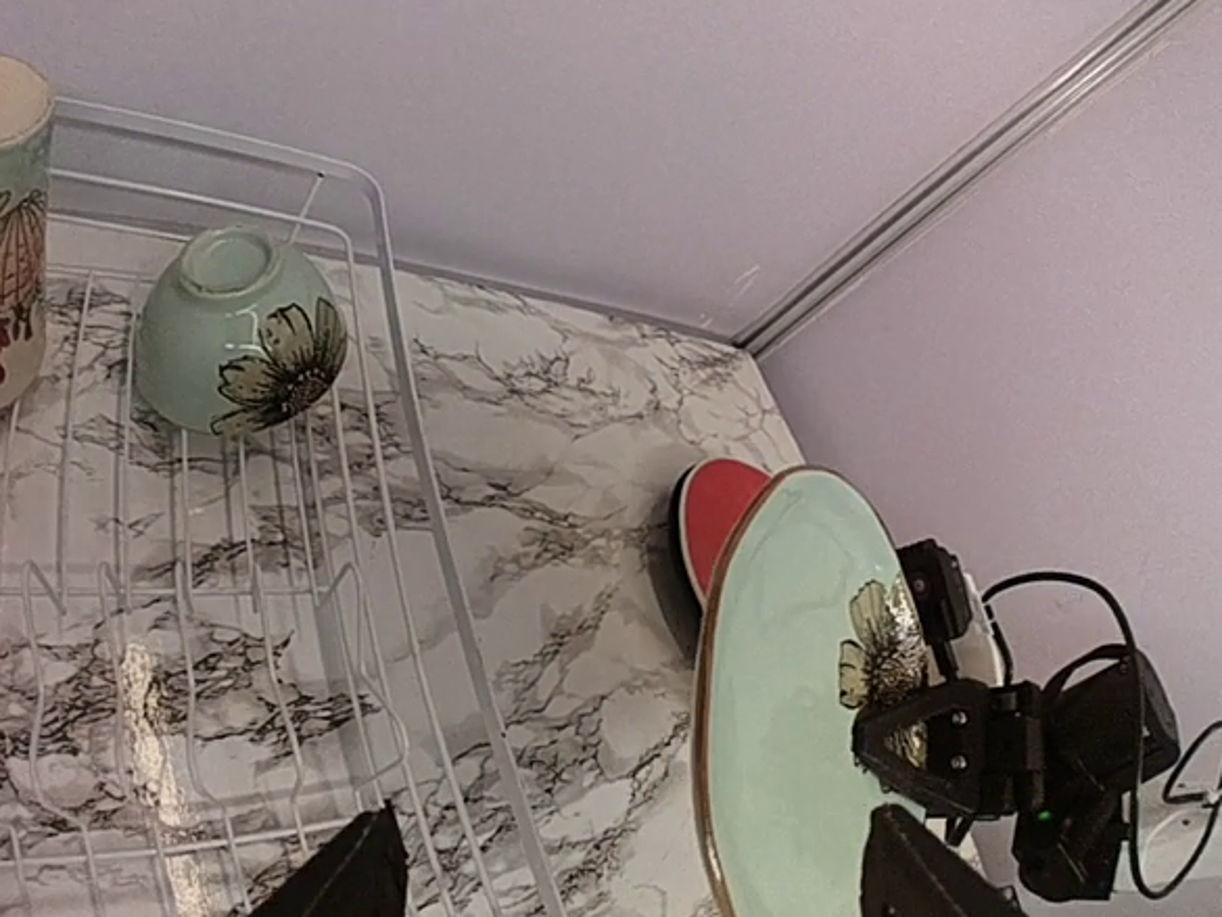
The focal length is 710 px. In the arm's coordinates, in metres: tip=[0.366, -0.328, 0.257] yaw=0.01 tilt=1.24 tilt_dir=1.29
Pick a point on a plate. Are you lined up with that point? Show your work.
Plate: at (801, 742)
Going straight down, the gripper lands at: (271, 901)
Gap right in the picture ~ 0.136 m
Gap up in the picture ~ 0.064 m
Picture right, in the arm's axes = (cos(yaw), sin(yaw)) = (cos(0.01), sin(0.01)) = (1.000, 0.010)
Picture up, in the arm's axes = (-sin(yaw), cos(yaw)) = (-0.010, 1.000)
Move = gap right * picture right + gap up * picture up = 0.136 * (1.000, 0.010) + 0.064 * (-0.010, 1.000) = (0.135, 0.065) m
Goal = tip + move = (0.366, -0.328) + (0.135, 0.065) = (0.501, -0.263) m
Length of the move = sqrt(0.135**2 + 0.065**2) = 0.150 m
Lined up (within 0.02 m)? 0.150 >= 0.02, so no
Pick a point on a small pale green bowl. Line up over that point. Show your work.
Small pale green bowl: at (237, 335)
Going straight down, the gripper lands at: (271, 901)
Gap right in the picture ~ -0.097 m
Gap up in the picture ~ 0.218 m
Picture right, in the arm's axes = (cos(yaw), sin(yaw)) = (cos(0.01), sin(0.01)) = (1.000, 0.010)
Picture up, in the arm's axes = (-sin(yaw), cos(yaw)) = (-0.010, 1.000)
Move = gap right * picture right + gap up * picture up = -0.097 * (1.000, 0.010) + 0.218 * (-0.010, 1.000) = (-0.099, 0.217) m
Goal = tip + move = (0.366, -0.328) + (-0.099, 0.217) = (0.267, -0.111) m
Length of the move = sqrt((-0.099)**2 + 0.217**2) = 0.239 m
Lined up already (within 0.02 m)? 0.239 >= 0.02, so no
